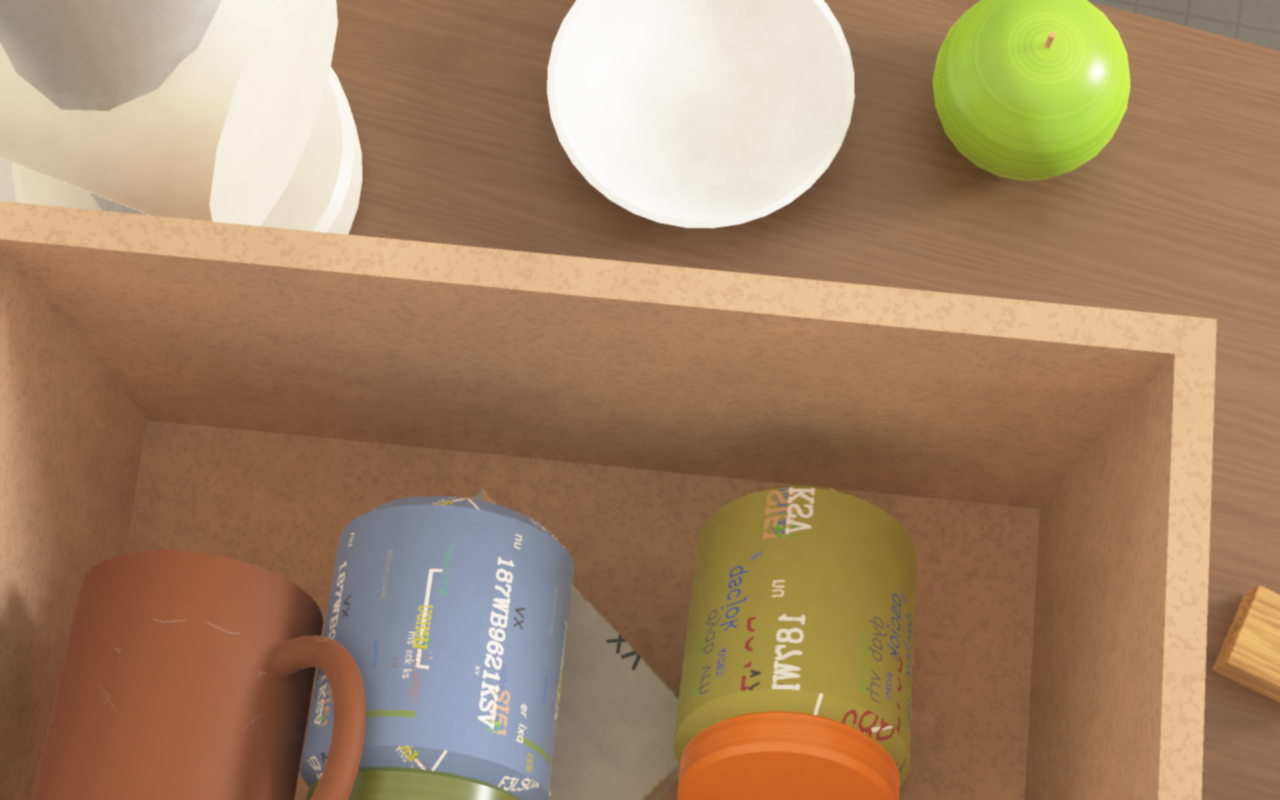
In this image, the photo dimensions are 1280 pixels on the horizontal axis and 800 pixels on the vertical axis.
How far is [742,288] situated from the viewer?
25.41 inches

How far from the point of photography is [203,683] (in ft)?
2.174

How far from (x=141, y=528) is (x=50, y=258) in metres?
0.207

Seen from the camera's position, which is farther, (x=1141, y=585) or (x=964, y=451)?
(x=964, y=451)

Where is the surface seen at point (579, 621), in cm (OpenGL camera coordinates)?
(-2.1, -7.8, -76.0)

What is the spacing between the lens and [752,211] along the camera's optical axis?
85.7 cm

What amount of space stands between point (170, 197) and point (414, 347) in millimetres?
103

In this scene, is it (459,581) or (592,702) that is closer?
(459,581)

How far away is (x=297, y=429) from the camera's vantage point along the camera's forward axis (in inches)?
33.35

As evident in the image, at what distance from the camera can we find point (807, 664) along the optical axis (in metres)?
0.690

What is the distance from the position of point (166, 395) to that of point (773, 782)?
284 mm

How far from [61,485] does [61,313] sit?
65 mm

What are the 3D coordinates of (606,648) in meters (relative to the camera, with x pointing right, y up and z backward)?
(-0.012, -0.087, -0.758)

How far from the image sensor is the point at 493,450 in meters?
0.848

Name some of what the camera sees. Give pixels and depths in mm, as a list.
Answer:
- bowl (701,103): 893 mm

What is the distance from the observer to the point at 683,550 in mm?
845

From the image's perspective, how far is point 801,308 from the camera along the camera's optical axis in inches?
25.35

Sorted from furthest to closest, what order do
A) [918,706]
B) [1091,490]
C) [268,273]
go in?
[918,706]
[1091,490]
[268,273]
